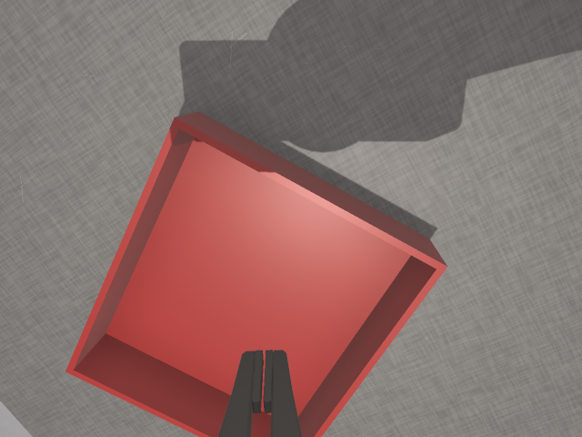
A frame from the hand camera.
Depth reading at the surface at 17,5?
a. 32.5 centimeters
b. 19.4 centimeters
a.

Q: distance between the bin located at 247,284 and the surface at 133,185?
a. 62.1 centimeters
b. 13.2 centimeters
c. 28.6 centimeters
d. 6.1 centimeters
b.

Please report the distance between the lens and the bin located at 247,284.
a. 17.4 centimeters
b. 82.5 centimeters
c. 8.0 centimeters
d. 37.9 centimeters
d.

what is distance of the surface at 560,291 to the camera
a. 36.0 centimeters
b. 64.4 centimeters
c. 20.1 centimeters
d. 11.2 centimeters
a.

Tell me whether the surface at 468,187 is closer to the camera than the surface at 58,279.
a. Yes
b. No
a.

